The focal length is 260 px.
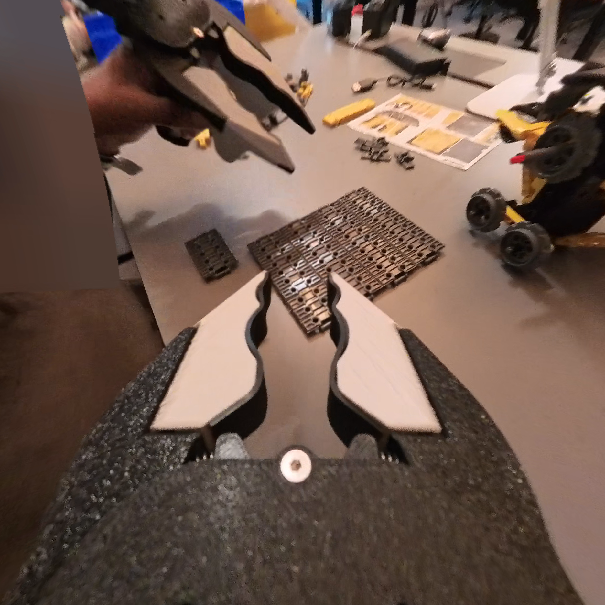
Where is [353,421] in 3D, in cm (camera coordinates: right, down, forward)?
(1.4, 3.3, 7.1)

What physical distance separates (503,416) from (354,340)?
149mm

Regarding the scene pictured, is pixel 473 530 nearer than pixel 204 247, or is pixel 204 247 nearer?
pixel 473 530

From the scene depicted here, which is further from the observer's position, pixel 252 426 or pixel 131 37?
pixel 131 37

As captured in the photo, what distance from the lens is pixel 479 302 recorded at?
0.704 feet

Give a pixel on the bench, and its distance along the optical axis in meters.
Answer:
(483, 352), 0.192 meters

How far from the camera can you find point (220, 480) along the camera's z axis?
0.050 m

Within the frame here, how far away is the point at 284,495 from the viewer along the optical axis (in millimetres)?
48

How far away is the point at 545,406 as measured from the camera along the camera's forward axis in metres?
0.169

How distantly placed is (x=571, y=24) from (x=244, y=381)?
11.312ft

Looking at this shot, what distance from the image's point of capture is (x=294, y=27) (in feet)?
2.335

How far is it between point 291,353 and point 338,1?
0.852 m

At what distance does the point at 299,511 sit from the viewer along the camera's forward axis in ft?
0.151

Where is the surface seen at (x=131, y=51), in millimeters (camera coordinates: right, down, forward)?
(-132, -193, 199)

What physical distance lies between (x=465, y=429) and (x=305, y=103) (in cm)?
53.7

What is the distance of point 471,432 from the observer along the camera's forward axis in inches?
2.45

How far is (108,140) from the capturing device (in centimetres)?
23.6
